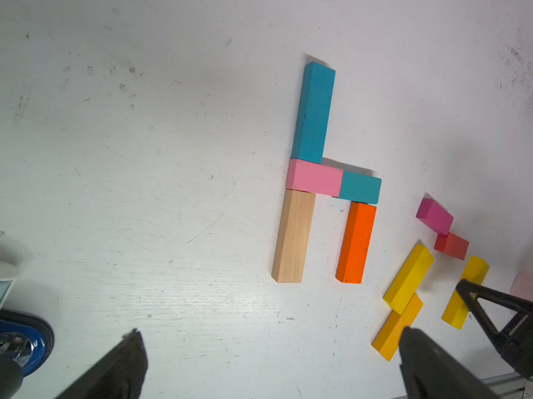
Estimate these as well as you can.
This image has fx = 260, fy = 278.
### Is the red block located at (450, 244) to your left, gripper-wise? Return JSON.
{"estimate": false}

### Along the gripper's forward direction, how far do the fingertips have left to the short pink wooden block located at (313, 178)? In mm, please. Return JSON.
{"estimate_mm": 184}

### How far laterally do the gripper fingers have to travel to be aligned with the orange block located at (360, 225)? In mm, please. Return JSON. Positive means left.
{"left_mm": -97}

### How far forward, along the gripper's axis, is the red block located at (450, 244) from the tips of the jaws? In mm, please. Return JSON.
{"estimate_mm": 253}

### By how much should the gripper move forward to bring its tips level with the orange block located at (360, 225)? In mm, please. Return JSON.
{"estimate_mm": 196}

